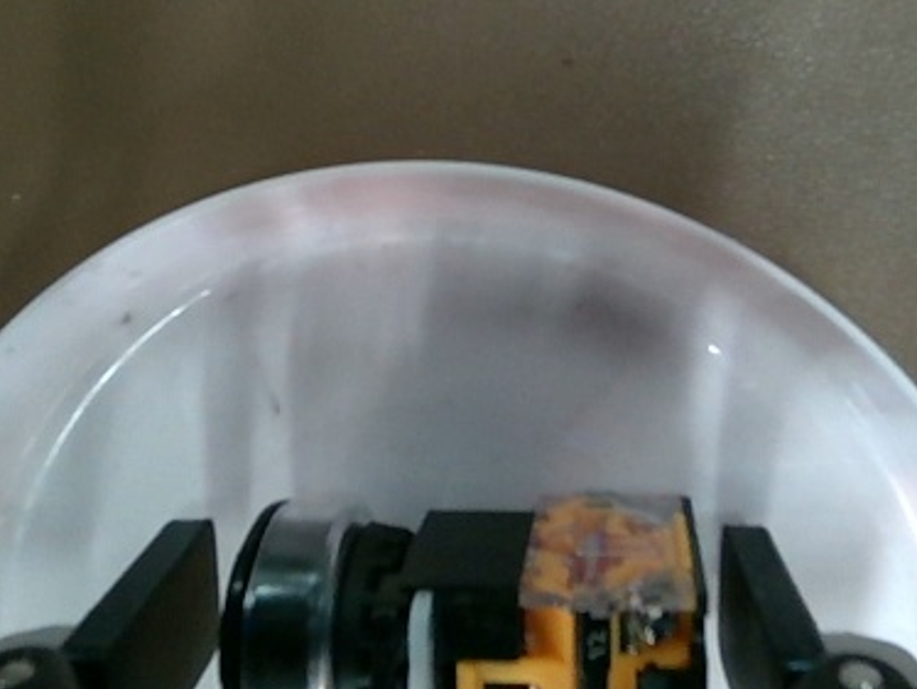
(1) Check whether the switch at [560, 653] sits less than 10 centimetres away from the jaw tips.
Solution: yes
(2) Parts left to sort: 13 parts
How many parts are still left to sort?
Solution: 13 parts
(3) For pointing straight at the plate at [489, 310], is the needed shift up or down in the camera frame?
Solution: up
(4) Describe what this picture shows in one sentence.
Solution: Two dark gripper fingers sit on either side of a black, orange and metallic electrical component over a glossy white dish on a brown surface.
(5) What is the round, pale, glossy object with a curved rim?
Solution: It is a white plate or shallow dish.
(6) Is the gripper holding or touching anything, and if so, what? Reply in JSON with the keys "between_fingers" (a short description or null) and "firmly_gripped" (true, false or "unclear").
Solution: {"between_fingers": "black and orange electrical part with a shiny metal collar", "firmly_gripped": "unclear"}
